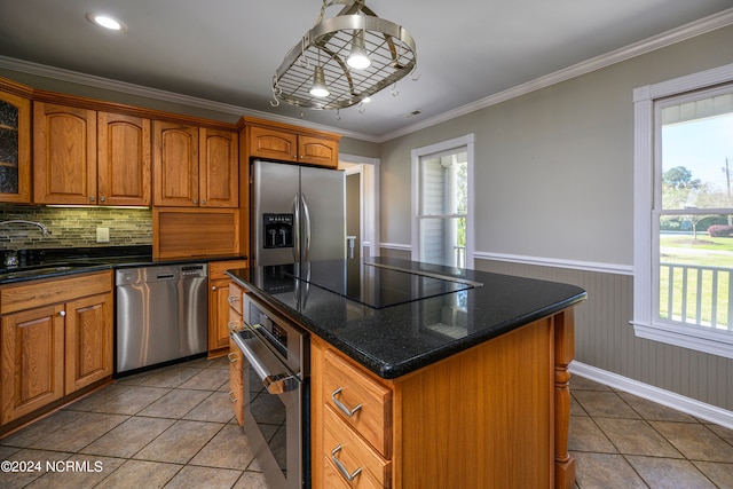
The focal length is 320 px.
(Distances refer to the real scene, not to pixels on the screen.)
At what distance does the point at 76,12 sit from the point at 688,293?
14.4ft

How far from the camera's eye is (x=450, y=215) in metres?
3.78

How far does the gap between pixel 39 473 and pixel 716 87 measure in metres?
4.39

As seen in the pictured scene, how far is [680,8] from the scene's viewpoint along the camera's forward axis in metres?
1.88

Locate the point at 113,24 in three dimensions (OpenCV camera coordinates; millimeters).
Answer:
(-1590, -1384, 2004)

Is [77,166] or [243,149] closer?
[77,166]

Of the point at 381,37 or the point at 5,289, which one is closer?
the point at 381,37

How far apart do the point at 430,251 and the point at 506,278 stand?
2.50m

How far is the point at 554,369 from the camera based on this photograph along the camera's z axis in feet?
4.09

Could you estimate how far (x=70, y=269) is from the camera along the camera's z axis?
7.04 ft

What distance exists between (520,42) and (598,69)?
0.73 metres

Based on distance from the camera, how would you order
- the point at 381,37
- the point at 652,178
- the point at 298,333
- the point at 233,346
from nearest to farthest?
1. the point at 298,333
2. the point at 381,37
3. the point at 233,346
4. the point at 652,178

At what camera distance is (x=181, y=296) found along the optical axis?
2721 millimetres

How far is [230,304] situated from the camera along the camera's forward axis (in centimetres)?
183

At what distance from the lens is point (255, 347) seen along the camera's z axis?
1.35 metres

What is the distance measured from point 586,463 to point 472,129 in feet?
9.70

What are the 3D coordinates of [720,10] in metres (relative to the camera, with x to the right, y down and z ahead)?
(2.11, -1.39, 1.89)

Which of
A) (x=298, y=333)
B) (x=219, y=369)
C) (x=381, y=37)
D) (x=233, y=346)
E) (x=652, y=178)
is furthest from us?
(x=219, y=369)

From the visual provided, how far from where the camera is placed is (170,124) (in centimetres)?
286

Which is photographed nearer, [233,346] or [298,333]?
[298,333]

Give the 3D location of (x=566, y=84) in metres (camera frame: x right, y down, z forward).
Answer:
(1.68, -1.35, 2.67)

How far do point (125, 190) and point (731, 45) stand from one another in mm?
4379

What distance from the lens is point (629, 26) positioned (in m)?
2.06
